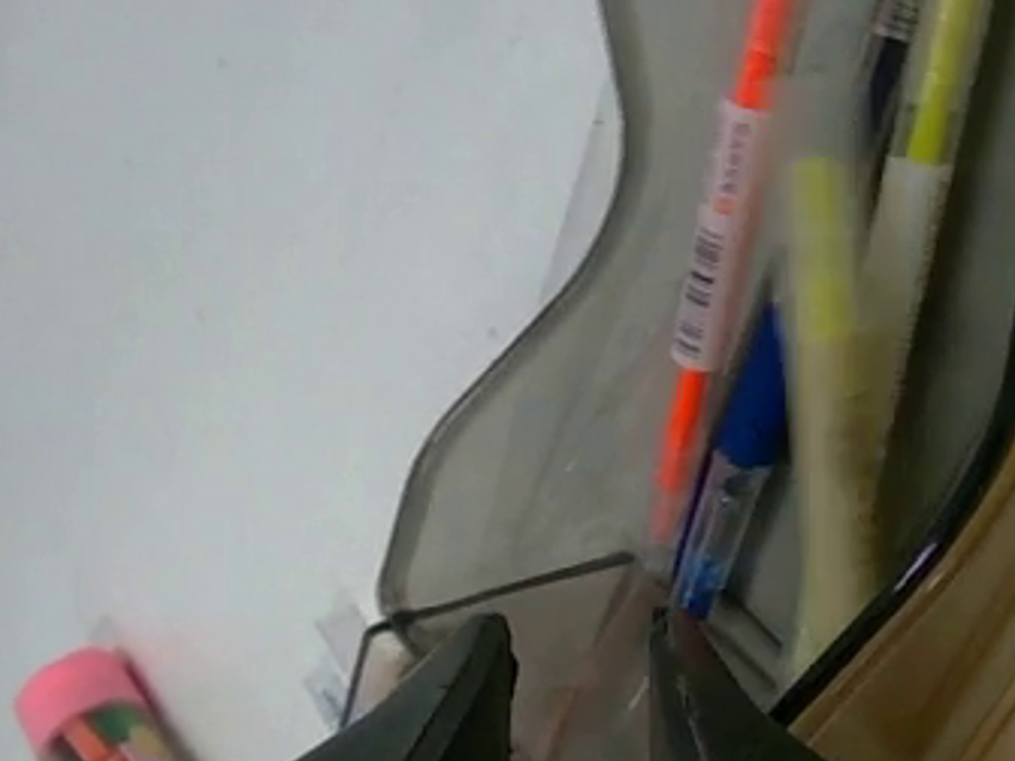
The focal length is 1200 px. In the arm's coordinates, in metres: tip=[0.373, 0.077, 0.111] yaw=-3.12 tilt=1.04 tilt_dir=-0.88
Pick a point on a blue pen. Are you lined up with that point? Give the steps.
Blue pen: pixel (753, 427)
Going straight down, the gripper lands at: (932, 544)
Offset right in the picture ≈ -0.030 m
Offset up in the picture ≈ 0.019 m
Picture right, in the arm's axes = (cos(yaw), sin(yaw)) = (cos(-3.12), sin(-3.12)) = (-1.000, -0.022)
Picture up, in the arm's axes = (-sin(yaw), cos(yaw)) = (0.022, -1.000)
Move = offset right * picture right + offset up * picture up = -0.030 * (-1.000, -0.022) + 0.019 * (0.022, -1.000) = (0.030, -0.018) m
Goal = tip + move = (0.373, 0.077) + (0.030, -0.018) = (0.403, 0.059) m
Distance to move = sqrt(0.030^2 + (-0.018)^2) = 0.035 m
Lined up (within 0.02 m)? 0.035 >= 0.02, so no
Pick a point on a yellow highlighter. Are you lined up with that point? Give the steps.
Yellow highlighter: pixel (950, 40)
Going straight down, the gripper lands at: (932, 544)
Offset right in the picture ≈ 0.011 m
Offset up in the picture ≈ 0.078 m
Picture right, in the arm's axes = (cos(yaw), sin(yaw)) = (cos(-3.12), sin(-3.12)) = (-1.000, -0.022)
Picture up, in the arm's axes = (-sin(yaw), cos(yaw)) = (0.022, -1.000)
Move = offset right * picture right + offset up * picture up = 0.011 * (-1.000, -0.022) + 0.078 * (0.022, -1.000) = (-0.009, -0.078) m
Goal = tip + move = (0.373, 0.077) + (-0.009, -0.078) = (0.364, -0.001) m
Distance to move = sqrt((-0.009)^2 + (-0.078)^2) = 0.079 m
Lined up (within 0.02 m)? 0.079 >= 0.02, so no
